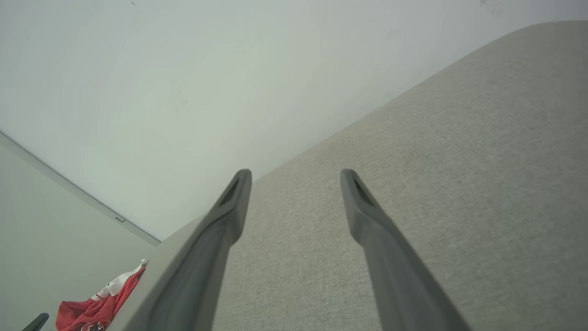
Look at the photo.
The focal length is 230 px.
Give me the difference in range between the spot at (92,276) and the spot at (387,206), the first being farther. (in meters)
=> 0.555 metres
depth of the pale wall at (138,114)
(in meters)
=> 0.698 metres
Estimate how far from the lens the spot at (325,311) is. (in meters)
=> 0.207 metres
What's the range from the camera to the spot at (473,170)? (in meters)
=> 0.214 metres
